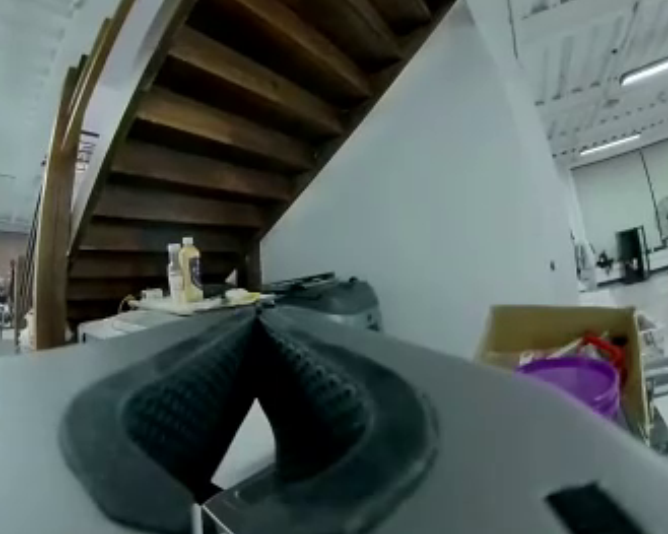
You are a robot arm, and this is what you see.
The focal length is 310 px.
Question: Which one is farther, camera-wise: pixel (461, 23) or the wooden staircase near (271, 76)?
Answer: pixel (461, 23)

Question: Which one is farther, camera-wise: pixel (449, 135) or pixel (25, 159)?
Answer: pixel (25, 159)

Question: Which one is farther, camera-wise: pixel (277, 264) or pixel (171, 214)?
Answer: pixel (277, 264)

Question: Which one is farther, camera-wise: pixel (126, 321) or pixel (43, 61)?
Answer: pixel (43, 61)

